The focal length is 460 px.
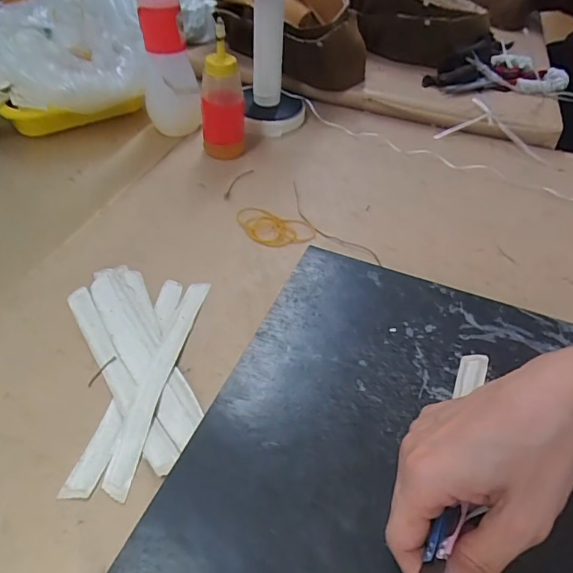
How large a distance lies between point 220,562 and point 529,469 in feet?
0.529

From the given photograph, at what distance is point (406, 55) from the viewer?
2.481 ft

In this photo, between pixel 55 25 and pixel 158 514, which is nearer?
pixel 158 514

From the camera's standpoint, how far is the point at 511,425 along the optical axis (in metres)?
0.216

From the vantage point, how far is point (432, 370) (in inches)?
13.17

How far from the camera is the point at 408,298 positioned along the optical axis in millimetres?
384

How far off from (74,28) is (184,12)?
18.6 cm

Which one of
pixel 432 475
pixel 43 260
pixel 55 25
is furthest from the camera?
pixel 55 25

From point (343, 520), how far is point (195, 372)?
15.0 cm

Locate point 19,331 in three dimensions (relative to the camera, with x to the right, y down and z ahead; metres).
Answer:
(-0.213, 0.036, 0.368)

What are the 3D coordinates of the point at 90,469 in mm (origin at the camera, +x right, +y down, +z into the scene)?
(-124, 116, 292)

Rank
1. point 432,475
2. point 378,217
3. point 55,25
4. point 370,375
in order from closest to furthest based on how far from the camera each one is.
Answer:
point 432,475 → point 370,375 → point 378,217 → point 55,25

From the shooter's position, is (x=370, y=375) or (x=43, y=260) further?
(x=43, y=260)

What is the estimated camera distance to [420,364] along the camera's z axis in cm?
33.8

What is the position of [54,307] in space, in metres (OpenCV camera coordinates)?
(-0.194, 0.018, 0.385)

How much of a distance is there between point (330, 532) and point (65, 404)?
199mm

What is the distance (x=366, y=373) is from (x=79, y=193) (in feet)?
1.228

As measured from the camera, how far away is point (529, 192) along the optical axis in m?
0.562

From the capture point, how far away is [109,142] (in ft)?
1.949

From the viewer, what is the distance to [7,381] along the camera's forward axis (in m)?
0.334

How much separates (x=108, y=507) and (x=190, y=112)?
1.565 feet

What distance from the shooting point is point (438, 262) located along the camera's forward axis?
0.454 m

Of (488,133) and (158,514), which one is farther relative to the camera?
(488,133)
